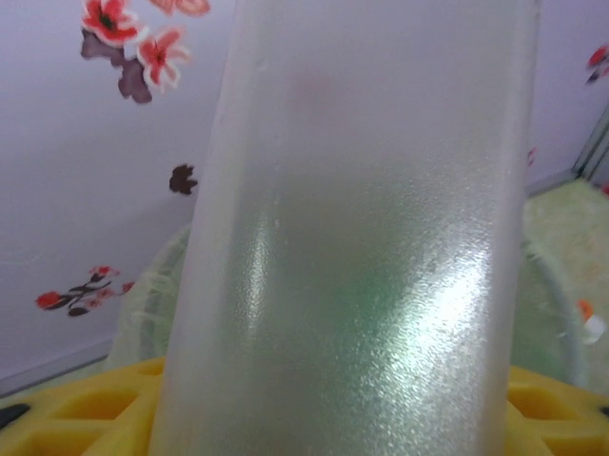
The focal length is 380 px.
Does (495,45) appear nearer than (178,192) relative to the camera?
Yes

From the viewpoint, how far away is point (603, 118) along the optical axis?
66.2 centimetres

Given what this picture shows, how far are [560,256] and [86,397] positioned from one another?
68.5 cm

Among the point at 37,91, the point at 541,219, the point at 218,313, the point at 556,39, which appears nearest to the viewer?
the point at 218,313

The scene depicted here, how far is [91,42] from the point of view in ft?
1.02

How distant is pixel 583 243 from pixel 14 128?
77.1cm

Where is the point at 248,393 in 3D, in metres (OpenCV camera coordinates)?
(-0.008, 0.023, 0.052)

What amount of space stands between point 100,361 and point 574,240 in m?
0.75

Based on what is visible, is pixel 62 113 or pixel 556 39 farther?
pixel 556 39

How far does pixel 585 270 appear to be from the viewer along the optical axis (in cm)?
56.7

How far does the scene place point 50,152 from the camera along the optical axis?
353 mm

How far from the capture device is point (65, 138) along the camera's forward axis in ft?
1.15

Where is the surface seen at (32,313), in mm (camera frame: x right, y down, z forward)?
(-343, 109, 468)

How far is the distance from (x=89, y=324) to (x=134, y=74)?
1.179ft

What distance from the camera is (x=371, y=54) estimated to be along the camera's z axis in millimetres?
56

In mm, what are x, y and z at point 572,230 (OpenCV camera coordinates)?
(450, 5, 622)

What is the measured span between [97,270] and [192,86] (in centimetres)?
26.2

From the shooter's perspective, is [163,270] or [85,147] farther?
[85,147]

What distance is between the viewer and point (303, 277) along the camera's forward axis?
0.05 meters

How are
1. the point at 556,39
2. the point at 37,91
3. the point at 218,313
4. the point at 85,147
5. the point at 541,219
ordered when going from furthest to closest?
the point at 541,219 → the point at 556,39 → the point at 85,147 → the point at 37,91 → the point at 218,313

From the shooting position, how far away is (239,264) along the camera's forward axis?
54 mm

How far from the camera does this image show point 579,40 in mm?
520

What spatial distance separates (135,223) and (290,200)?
43.5cm
